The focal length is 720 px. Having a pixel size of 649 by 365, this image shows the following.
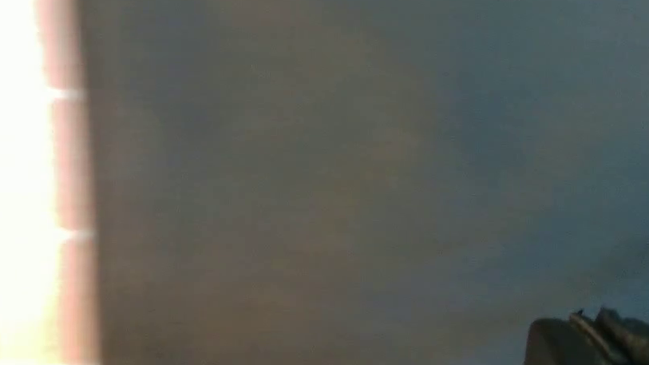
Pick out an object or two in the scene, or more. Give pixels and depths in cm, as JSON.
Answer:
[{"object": "tablecloth", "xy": [70, 161], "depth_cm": 20.8}, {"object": "shirt", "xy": [358, 137], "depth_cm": 22.8}]

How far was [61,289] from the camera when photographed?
0.210 m

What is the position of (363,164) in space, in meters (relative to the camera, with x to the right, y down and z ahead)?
(0.012, -0.006, 0.227)

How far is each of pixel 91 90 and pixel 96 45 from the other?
0.013 meters

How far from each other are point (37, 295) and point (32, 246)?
1.5 centimetres

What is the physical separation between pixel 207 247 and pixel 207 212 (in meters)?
0.010

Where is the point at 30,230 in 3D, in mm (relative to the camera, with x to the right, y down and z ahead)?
(-85, 14, 207)

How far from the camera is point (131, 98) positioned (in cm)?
21.1

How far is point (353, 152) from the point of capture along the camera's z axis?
0.227 metres

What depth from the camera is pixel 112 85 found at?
0.685ft

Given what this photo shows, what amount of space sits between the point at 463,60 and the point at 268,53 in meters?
0.062

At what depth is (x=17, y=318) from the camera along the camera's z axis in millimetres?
209

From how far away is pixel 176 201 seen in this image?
216 millimetres

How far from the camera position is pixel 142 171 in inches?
8.39

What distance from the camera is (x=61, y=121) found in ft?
0.677
